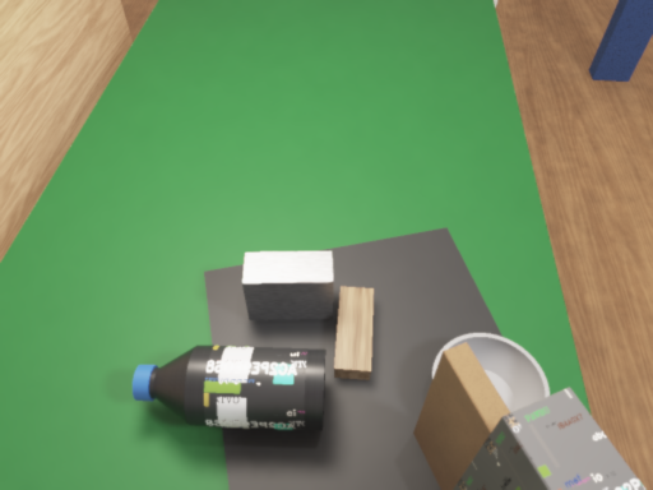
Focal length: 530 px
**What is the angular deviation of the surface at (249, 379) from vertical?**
75°.

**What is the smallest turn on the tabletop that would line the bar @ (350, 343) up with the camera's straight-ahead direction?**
4°.

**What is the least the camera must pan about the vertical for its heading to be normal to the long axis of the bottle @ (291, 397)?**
2°.

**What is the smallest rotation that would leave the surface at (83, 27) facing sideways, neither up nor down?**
0°.

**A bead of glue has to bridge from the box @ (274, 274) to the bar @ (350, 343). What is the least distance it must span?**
0.006 metres.

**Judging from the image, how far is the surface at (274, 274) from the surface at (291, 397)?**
0.119 metres.

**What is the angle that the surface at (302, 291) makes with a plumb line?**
0°.

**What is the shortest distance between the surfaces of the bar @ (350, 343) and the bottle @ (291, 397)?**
0.008 metres.

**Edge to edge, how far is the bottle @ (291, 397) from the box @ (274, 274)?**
0.052 metres.

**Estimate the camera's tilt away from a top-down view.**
40°.

